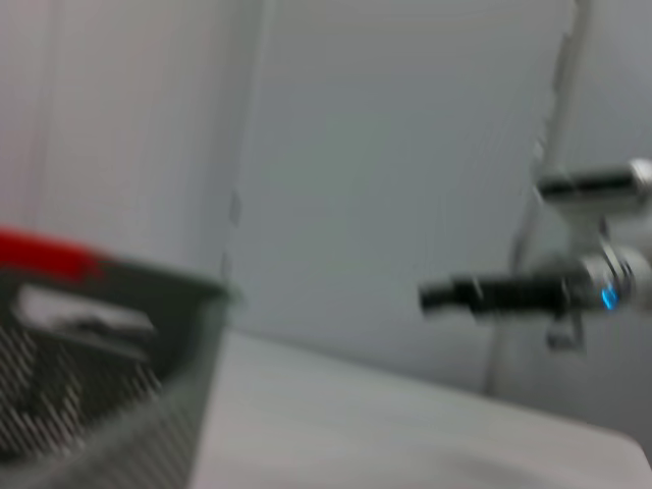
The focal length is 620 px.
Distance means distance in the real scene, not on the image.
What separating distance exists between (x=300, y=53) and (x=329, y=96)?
72mm

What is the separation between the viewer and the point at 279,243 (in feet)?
2.928

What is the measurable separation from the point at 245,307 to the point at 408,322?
23.9 centimetres

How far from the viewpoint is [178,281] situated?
0.394 m

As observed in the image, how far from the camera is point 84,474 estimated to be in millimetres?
246

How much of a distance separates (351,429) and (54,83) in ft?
1.420

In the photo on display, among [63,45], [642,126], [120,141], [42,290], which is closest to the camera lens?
[42,290]

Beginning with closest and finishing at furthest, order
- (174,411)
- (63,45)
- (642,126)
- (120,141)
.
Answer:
(174,411), (63,45), (120,141), (642,126)

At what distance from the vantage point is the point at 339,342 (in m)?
0.889

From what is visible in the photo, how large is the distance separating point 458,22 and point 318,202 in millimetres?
298

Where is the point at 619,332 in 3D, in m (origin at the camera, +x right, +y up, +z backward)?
(0.387, -0.108, -0.808)

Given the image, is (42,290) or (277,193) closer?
(42,290)

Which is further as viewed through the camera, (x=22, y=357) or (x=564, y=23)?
(x=564, y=23)

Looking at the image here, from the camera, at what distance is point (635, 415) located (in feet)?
2.680

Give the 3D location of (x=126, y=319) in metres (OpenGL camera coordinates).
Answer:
(-0.151, -0.056, -0.489)

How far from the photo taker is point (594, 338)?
81.5cm

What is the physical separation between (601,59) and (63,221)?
25.76 inches

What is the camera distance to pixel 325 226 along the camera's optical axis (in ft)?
2.870

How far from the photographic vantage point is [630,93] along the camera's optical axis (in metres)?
0.775

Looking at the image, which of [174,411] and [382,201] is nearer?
[174,411]

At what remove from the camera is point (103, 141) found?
0.605 metres

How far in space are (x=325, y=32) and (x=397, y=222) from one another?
0.908 ft

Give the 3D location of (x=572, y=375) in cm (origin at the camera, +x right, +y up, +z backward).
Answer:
(33.3, -16.7, -82.6)
